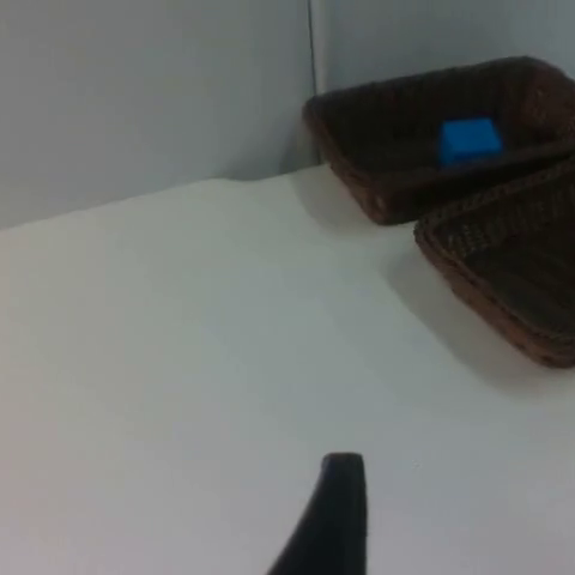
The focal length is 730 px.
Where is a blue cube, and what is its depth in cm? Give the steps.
Pixel: (468, 140)
Endpoints: (440, 145), (496, 132)
Span in the image = √((496 − 440)² + (145 − 132)²) = 57 px
Real span ≈ 5.6 cm
Distance = focal length × real span / span in the image = 730 × 5.6 / 57 = 71.7 cm
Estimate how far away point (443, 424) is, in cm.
54.2
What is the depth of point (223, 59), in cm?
73.7
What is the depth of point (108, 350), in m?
0.62
